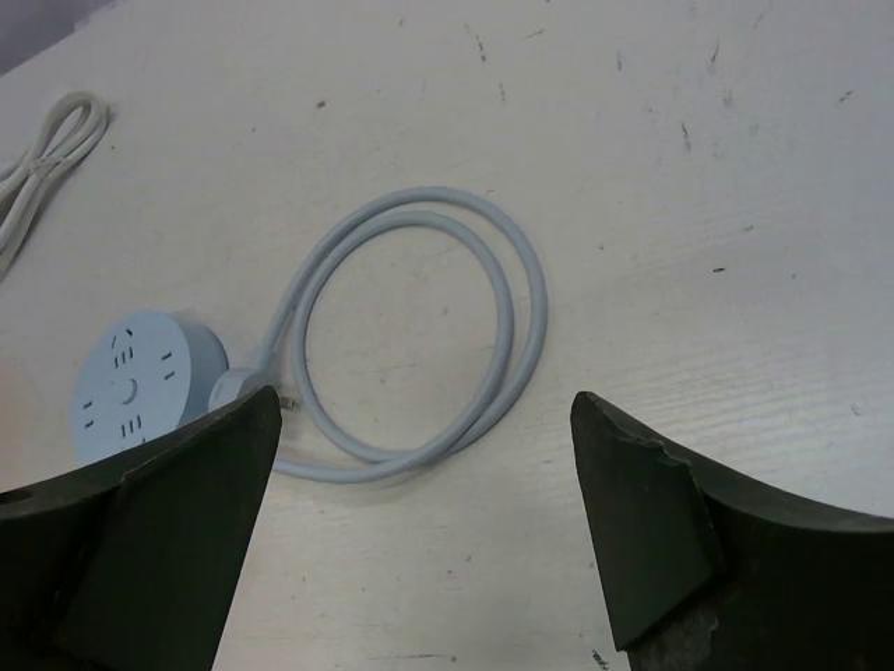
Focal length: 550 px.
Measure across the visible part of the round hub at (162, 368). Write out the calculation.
Actual size ≈ 10.2 cm
Edge pixels: (71, 405), (221, 345)
Size in pixels = sqrt((221 - 71)^2 + (405 - 345)^2) = 162 px
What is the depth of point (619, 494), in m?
0.11
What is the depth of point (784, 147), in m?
0.24
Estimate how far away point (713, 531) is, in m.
0.07
